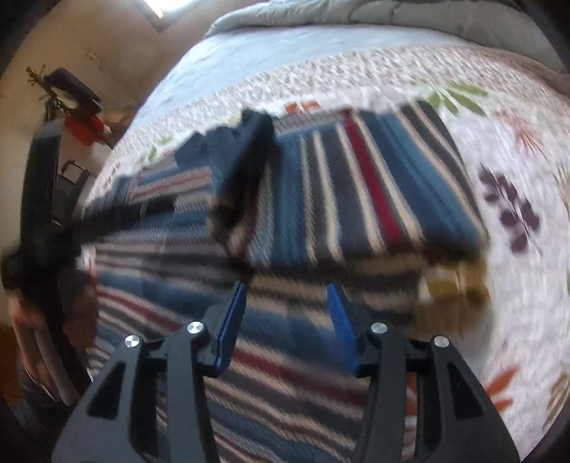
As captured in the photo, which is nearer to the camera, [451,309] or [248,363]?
[451,309]

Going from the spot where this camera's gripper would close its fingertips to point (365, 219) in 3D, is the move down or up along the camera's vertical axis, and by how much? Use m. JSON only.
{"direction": "up", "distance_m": 0.048}

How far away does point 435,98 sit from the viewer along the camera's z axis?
0.642ft

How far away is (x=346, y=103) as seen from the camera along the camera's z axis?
0.254 metres

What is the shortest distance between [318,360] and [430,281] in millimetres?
102

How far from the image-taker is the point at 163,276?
0.242 m

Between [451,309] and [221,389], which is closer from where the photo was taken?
[451,309]

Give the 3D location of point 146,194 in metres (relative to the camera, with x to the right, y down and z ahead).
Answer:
(-0.260, -0.073, 0.342)

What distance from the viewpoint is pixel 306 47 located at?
40.7cm

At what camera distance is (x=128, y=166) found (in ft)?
1.582

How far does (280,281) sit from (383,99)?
0.263 metres

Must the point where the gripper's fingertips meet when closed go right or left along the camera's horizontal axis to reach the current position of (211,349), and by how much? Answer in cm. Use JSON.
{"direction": "left", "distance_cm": 3.0}

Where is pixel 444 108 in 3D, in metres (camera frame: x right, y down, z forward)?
(0.197, -0.157, 0.186)

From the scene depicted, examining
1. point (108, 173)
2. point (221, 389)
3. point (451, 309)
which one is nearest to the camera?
point (451, 309)

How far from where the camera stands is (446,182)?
0.146 meters

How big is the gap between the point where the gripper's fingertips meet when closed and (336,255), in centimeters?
5.3

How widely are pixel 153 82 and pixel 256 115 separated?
2.429m

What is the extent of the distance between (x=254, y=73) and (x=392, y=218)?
1.633ft

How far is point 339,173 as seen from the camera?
7.74 inches

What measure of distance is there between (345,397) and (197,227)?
23.3 cm

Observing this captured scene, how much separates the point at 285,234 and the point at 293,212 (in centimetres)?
2.2

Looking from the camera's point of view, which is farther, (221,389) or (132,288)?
(132,288)

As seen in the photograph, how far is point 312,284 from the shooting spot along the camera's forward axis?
0.163m

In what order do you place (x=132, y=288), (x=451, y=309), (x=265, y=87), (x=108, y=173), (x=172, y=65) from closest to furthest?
(x=451, y=309)
(x=132, y=288)
(x=265, y=87)
(x=108, y=173)
(x=172, y=65)

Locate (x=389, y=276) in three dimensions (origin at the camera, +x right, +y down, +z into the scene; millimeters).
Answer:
(77, 32, 150)

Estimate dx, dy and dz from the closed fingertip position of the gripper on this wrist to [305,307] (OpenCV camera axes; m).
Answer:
(0.013, 0.019, 0.029)

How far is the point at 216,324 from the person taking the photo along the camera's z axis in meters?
0.083
